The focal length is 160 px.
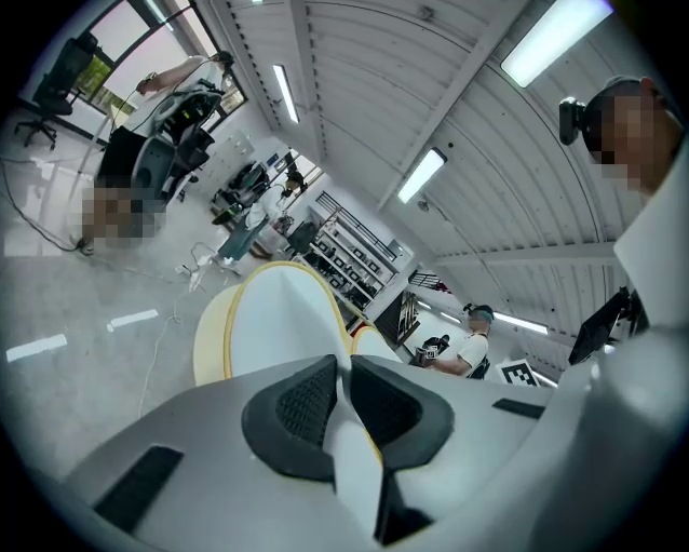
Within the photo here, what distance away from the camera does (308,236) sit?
217.8cm

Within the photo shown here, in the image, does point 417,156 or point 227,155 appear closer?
point 417,156

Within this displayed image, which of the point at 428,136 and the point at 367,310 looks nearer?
the point at 428,136

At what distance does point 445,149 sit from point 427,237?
2.284 m

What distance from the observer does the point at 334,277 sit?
142.04 inches

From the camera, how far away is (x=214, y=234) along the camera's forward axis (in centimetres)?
250.3

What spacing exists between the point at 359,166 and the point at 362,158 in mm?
348

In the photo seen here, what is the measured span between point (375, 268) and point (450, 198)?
203.0cm

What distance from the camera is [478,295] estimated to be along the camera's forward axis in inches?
139.11

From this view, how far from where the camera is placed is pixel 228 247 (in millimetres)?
1965

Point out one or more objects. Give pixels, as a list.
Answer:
- slipper [283,319]

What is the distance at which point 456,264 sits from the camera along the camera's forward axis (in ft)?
9.980

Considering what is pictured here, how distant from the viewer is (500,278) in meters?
2.404

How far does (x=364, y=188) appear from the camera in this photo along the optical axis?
151.41 inches

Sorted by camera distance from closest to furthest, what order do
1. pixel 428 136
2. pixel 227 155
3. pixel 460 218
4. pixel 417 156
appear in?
pixel 428 136, pixel 417 156, pixel 460 218, pixel 227 155

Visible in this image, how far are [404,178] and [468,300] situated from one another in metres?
3.838

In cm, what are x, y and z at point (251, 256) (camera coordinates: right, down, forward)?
(-194.1, -40.6, 312.7)

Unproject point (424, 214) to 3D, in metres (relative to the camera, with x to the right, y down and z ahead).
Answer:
(1.596, -1.232, 2.938)
